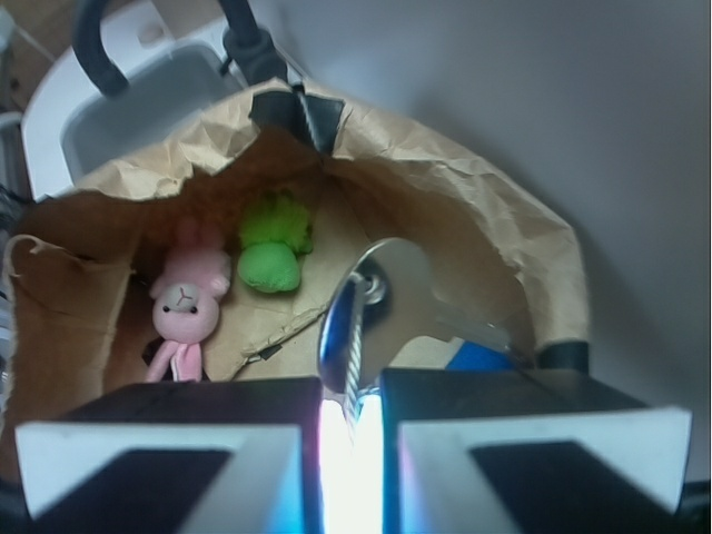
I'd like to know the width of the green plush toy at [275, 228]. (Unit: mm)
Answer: Somewhere near 43 mm.
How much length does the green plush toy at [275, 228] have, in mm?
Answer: Looks like 61 mm.
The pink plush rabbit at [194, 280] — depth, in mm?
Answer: Somewhere near 218 mm.
